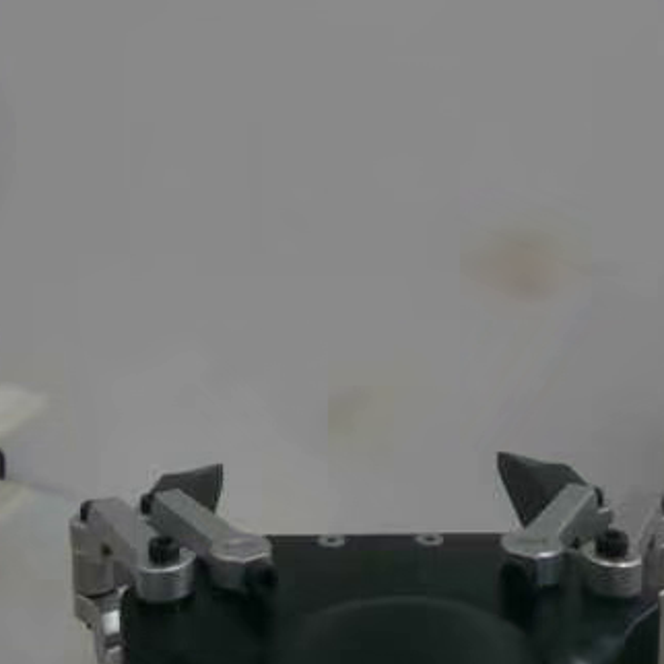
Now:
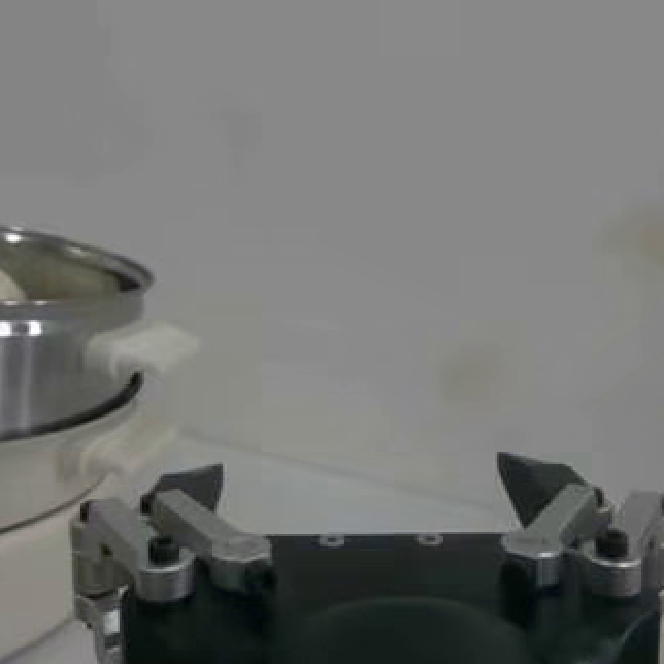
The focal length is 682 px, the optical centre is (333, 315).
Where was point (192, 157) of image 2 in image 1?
[52, 205]
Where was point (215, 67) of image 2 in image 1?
[71, 112]
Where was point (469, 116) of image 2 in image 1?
[328, 155]
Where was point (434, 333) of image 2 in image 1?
[309, 369]
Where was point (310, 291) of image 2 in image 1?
[182, 336]
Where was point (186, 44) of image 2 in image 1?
[39, 90]
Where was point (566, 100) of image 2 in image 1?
[419, 136]
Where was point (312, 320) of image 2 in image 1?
[186, 365]
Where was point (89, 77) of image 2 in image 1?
out of view
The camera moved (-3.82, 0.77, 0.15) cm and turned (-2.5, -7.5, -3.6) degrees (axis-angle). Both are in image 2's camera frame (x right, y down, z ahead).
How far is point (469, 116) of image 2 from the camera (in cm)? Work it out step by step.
In image 1: (328, 155)
Lens distortion: small
With the camera's turn undone = (328, 155) rotated by (2.5, 7.5, 3.6) degrees = (429, 125)
Shift in x = 429 - 469 = -40 px
Pixels from centre = 429 - 333 = 96 px
Depth = (focal length * move right - pixels from centre * move ahead) / shift = (682 * (-3.82) - 96 * 0.15) / (-40) = (-2605.24 - 14.4) / (-40) = -2619.64 / (-40) = 65.5 cm
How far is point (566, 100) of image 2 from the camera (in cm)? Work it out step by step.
In image 1: (419, 136)
Lens distortion: small
With the camera's turn undone = (419, 136) rotated by (2.5, 7.5, 3.6) degrees = (526, 107)
Shift in x = 526 - 566 = -40 px
Pixels from centre = 526 - 333 = 193 px
Depth = (focal length * move right - pixels from centre * move ahead) / shift = (682 * (-3.82) - 193 * 0.15) / (-40) = (-2605.24 - 28.95) / (-40) = -2634.19 / (-40) = 65.9 cm
